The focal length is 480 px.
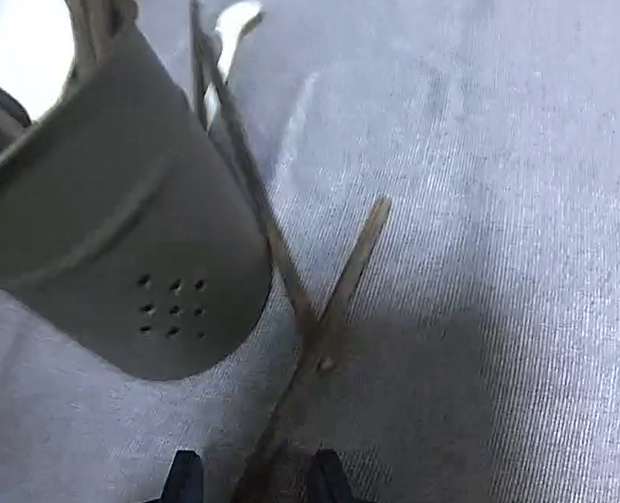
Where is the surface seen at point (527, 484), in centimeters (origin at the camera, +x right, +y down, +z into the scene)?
(6.3, 6.0, 11.0)

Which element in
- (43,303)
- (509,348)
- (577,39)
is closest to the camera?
(43,303)

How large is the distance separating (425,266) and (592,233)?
64mm

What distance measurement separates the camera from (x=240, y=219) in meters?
0.155

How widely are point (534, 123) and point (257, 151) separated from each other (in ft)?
0.407

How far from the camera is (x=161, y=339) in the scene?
14.0cm

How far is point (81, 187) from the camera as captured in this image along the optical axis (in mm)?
101

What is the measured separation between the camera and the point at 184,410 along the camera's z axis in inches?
5.85

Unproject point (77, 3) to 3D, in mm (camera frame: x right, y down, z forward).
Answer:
(-58, -70, 105)

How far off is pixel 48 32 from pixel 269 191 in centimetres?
10.9

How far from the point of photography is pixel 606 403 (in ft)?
0.381

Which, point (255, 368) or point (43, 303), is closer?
point (43, 303)

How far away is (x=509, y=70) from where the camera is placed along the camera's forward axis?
20.7 centimetres

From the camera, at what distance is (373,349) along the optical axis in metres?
0.146

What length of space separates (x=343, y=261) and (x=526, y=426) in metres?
0.083

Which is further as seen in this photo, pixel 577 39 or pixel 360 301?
pixel 577 39

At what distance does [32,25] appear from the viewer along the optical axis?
0.115 metres

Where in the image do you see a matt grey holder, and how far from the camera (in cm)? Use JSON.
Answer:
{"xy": [88, 229], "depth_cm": 10.7}

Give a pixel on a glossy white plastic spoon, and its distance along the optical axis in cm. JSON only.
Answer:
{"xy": [23, 28], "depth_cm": 11.4}
